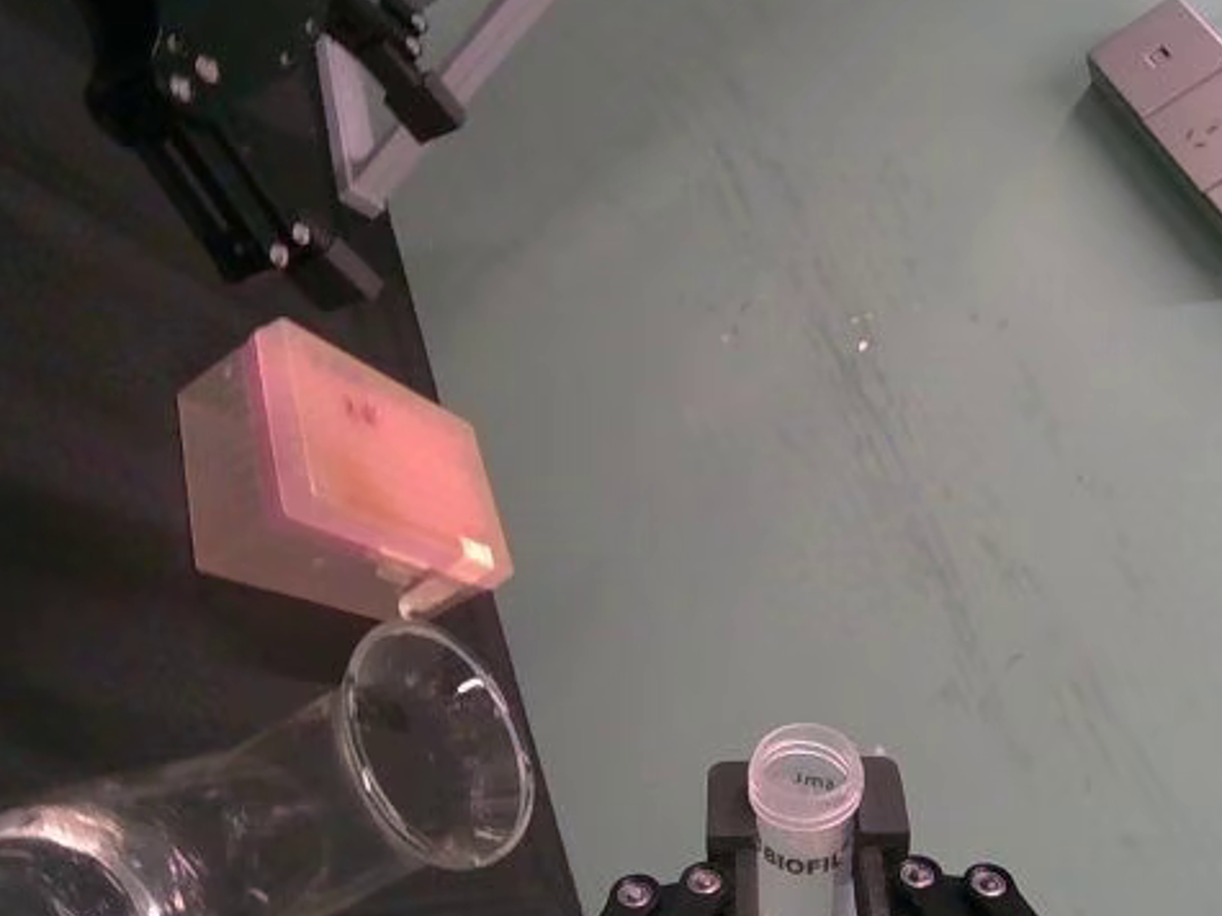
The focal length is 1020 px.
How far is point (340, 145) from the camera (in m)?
0.598
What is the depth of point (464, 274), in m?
1.080
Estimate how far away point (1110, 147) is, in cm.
84.1
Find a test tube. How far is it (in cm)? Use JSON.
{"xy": [803, 768], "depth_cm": 15.1}
